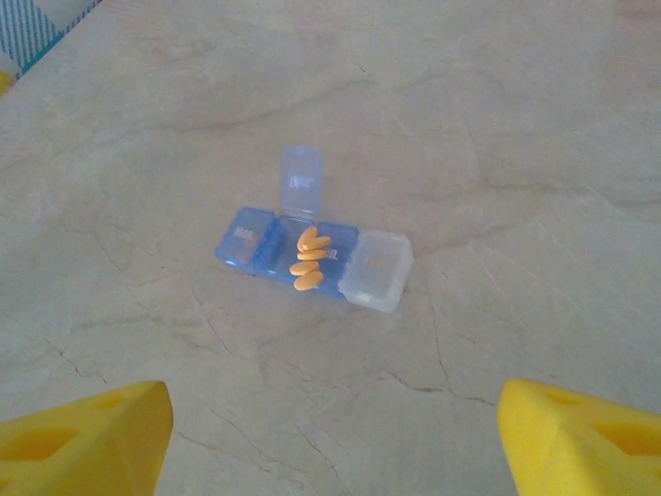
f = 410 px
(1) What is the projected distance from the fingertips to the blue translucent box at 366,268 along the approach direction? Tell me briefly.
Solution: 0.119m forward.
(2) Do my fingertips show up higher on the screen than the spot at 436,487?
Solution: Yes.
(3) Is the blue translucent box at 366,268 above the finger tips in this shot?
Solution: Yes.
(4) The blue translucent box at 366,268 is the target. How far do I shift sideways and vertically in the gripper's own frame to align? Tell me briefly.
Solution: Move the gripper 0.019m right and 0.031m down.
